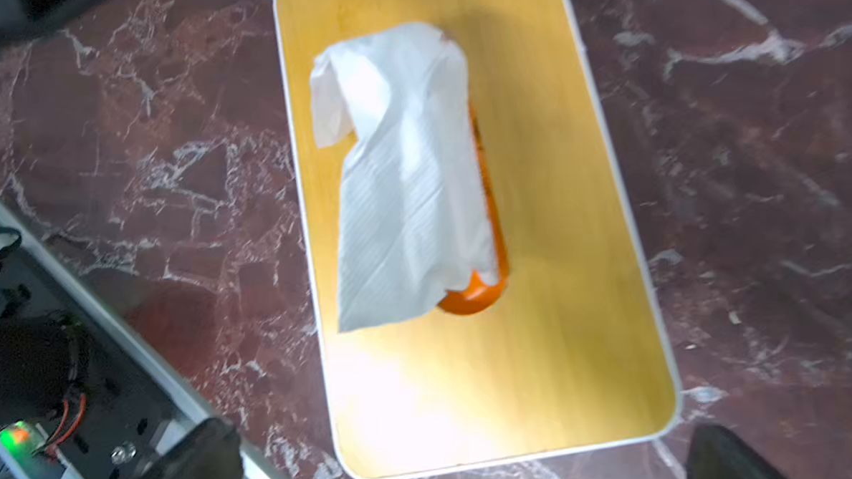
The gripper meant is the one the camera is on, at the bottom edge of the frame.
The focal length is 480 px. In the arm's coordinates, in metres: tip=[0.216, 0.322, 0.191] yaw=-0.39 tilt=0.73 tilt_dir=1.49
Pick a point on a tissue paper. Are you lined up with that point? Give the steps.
Tissue paper: pixel (389, 82)
Where the gripper would land if lowered straight down: (519, 381)
Error right in the image: about -0.029 m
Error up in the image: about 0.086 m
Image right, in the arm's axes = (cos(yaw), sin(yaw)) = (cos(-0.39), sin(-0.39)) = (0.925, -0.380)
Image up, in the arm's axes = (-sin(yaw), cos(yaw)) = (0.380, 0.925)
Move = error right * image right + error up * image up = -0.029 * (0.925, -0.380) + 0.086 * (0.380, 0.925) = (0.006, 0.091) m
Goal = tip + move = (0.216, 0.322) + (0.006, 0.091) = (0.222, 0.413) m
Distance to move = sqrt(0.006^2 + 0.091^2) = 0.091 m
Lined up (within 0.02 m)? 0.091 >= 0.02, so no
